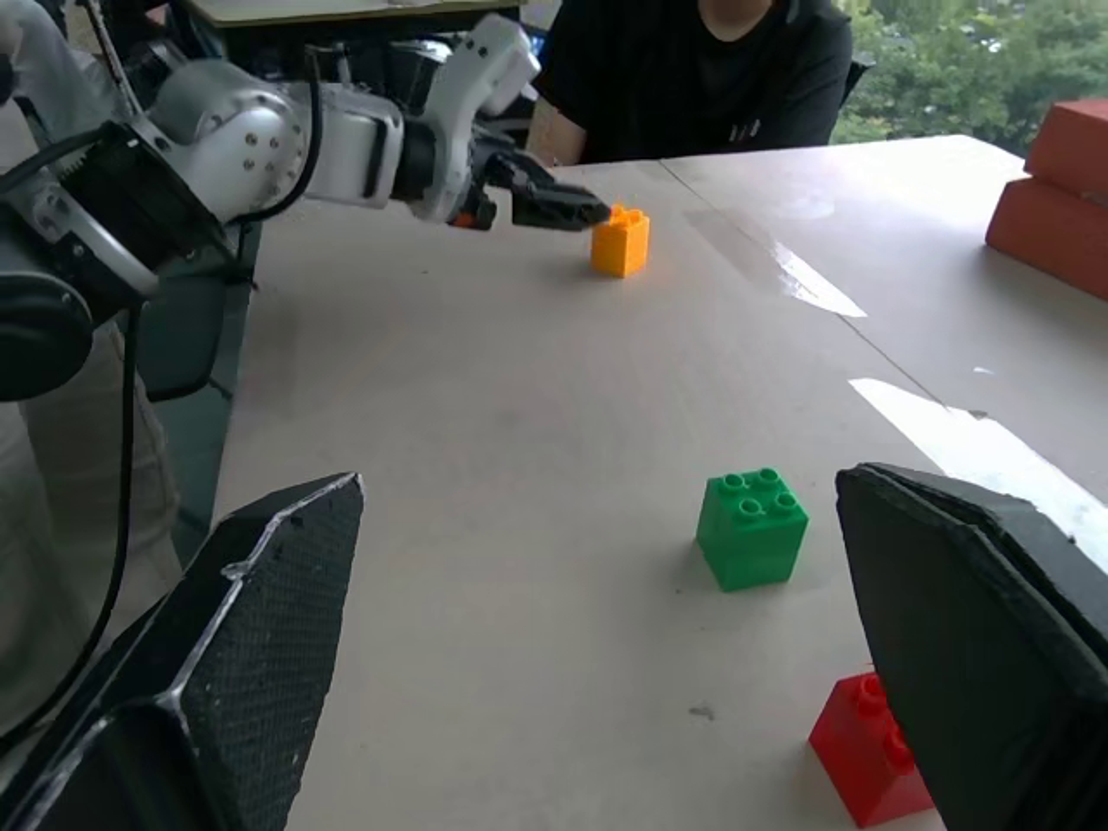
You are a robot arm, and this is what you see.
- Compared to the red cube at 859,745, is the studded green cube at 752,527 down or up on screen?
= up
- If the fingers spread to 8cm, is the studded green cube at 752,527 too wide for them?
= no
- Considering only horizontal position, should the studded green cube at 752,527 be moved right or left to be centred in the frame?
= left
